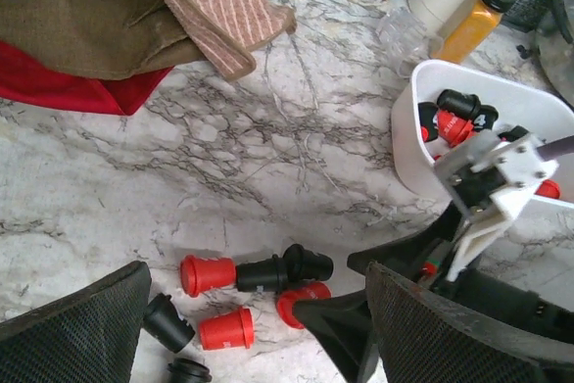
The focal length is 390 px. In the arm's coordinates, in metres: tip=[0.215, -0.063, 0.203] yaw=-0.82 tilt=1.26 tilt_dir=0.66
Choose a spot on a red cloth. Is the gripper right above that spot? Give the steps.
Red cloth: pixel (4, 71)
Where the gripper would land: (193, 323)
Error right in the image ≈ -0.184 m
Error up in the image ≈ 0.214 m
Image right, in the arm's axes = (cos(yaw), sin(yaw)) = (cos(-0.82), sin(-0.82)) = (0.682, -0.731)
Image up, in the arm's axes = (-sin(yaw), cos(yaw)) = (0.731, 0.682)
Move = error right × image right + error up × image up = -0.184 × (0.682, -0.731) + 0.214 × (0.731, 0.682) = (0.031, 0.280) m
Target = tip + move = (0.215, -0.063) + (0.031, 0.280) = (0.246, 0.217) m
Distance to move = √(0.031² + 0.280²) = 0.282 m
Lined up (within 0.02 m)? 0.282 ≥ 0.02, so no
